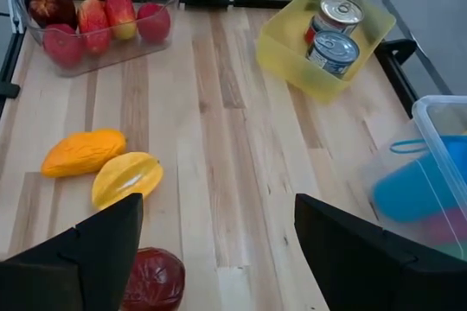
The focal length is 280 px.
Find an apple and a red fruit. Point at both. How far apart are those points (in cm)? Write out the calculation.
Apple: at (92, 18), depth ≈ 48.9 cm
Red fruit: at (64, 47), depth ≈ 45.0 cm
Gap across the image ≈ 7.4 cm
Depth gap = 48.9 - 45.0 = 3.9 cm
Distance = √(gap across the image² + depth gap²) = √(7.4² + 3.9²) = 8.4 cm
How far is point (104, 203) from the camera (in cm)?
35.4
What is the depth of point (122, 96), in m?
0.486
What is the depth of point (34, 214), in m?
0.376
